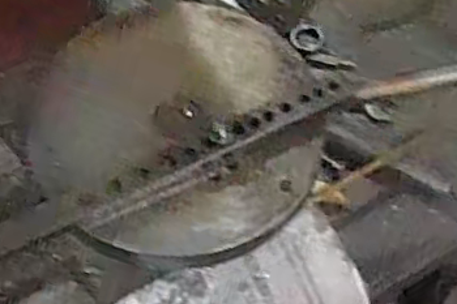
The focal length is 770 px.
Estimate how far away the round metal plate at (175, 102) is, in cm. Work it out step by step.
Opposite edges: (26, 134), (322, 136)
True span ≈ 19.3 cm
Span in pixels = √((322 - 26)² + (136 - 134)²) = 296 px
Depth = focal length · true span / span in pixels = 770 · 19.3 / 296 = 50.2 cm
